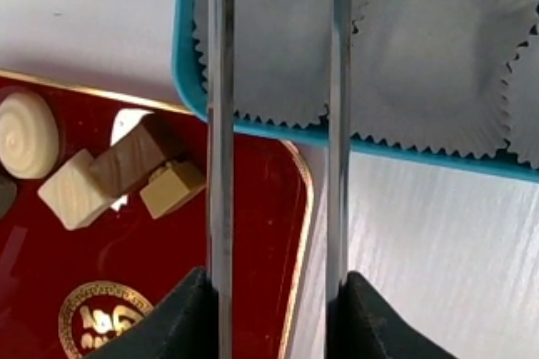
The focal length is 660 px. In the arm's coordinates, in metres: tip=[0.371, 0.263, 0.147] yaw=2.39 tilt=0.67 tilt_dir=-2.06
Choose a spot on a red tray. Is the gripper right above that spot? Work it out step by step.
Red tray: pixel (27, 288)
Where the gripper would land: (343, 178)
Offset right in the image ≈ -0.150 m
Offset up in the image ≈ -0.059 m
Image right, in the arm's axes = (cos(yaw), sin(yaw)) = (cos(2.39), sin(2.39)) = (-0.731, 0.683)
Image up, in the arm's axes = (-sin(yaw), cos(yaw)) = (-0.683, -0.731)
Move = offset right · image right + offset up · image up = -0.150 · (-0.731, 0.683) + (-0.059) · (-0.683, -0.731) = (0.150, -0.059) m
New position = tip + move = (0.371, 0.263) + (0.150, -0.059) = (0.521, 0.204) m
Distance to move = √(0.150² + (-0.059)²) = 0.161 m
Lined up (within 0.02 m)? 0.161 ≥ 0.02, so no
